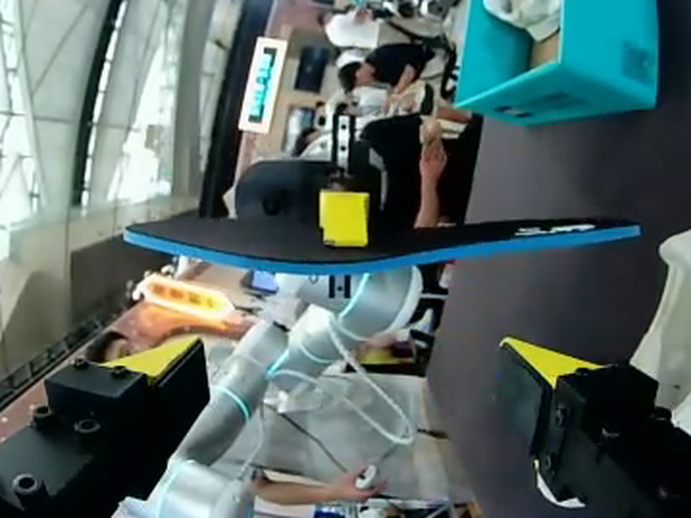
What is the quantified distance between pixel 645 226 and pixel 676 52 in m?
0.194

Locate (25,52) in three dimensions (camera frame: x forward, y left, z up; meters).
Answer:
(3.119, 3.733, 2.170)

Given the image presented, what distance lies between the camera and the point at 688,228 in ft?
0.923

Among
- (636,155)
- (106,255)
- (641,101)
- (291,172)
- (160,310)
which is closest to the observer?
(291,172)

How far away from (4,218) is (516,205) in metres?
5.118

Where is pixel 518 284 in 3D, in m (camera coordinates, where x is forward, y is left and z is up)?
(0.636, -0.288, -0.049)

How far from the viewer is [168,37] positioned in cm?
541.3

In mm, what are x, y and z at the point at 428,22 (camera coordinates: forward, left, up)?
(4012, -960, 2691)

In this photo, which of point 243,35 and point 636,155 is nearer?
point 636,155

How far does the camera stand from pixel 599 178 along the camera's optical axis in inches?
17.22

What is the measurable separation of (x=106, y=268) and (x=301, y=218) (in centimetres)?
635.1

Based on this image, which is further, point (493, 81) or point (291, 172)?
point (493, 81)

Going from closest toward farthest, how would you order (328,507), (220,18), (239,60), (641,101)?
1. (641,101)
2. (328,507)
3. (220,18)
4. (239,60)

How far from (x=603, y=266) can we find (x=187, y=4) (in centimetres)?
688.2

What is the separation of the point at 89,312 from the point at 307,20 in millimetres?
5790

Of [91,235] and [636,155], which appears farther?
[91,235]

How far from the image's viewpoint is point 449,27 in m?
3.868

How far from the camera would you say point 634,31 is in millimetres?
300

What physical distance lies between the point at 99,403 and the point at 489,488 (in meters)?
0.680

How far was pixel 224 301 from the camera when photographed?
482.5 cm

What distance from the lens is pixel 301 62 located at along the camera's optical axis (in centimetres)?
616.1

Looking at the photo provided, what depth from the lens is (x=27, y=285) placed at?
3.893 meters

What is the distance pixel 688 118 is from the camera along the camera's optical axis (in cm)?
27.6
